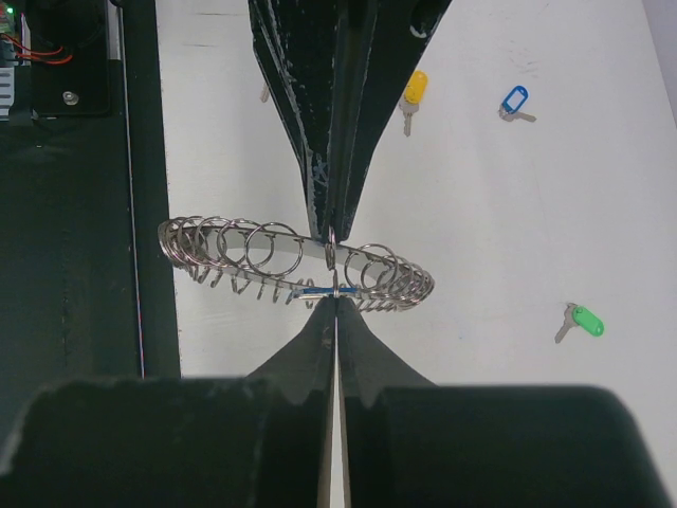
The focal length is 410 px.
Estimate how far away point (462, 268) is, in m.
0.48
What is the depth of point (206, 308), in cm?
41.5
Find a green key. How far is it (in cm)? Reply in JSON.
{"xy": [586, 320], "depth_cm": 50.0}
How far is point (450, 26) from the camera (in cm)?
53.7
